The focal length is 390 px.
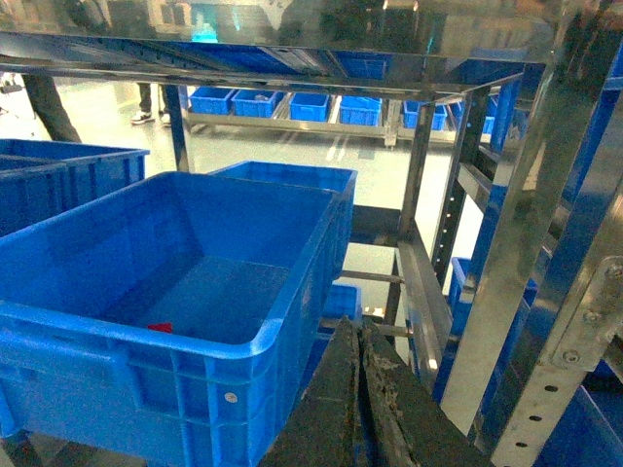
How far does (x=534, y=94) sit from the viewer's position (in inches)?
9.92

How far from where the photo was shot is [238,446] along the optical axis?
0.324m

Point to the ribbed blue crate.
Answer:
(244, 342)

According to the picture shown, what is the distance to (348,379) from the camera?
76mm

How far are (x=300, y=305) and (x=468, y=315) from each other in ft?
0.518

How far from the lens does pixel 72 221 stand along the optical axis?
497mm

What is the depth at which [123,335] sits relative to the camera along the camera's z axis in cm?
28.3

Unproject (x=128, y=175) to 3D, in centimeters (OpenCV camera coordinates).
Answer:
(-54.6, -19.6, 111.8)

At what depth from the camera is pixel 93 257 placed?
0.542m

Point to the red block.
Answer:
(161, 328)

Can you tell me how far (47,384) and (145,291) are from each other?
0.316 meters

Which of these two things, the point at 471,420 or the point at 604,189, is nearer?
the point at 604,189

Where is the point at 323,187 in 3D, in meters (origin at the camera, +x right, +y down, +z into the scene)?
(0.017, -0.160, 1.111)

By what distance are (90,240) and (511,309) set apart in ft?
1.709

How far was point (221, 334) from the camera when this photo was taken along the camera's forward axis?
561 mm

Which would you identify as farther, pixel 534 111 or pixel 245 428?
pixel 245 428

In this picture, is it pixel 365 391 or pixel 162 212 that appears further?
pixel 162 212

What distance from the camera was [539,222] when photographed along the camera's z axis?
11.31 inches

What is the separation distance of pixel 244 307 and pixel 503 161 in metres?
0.450
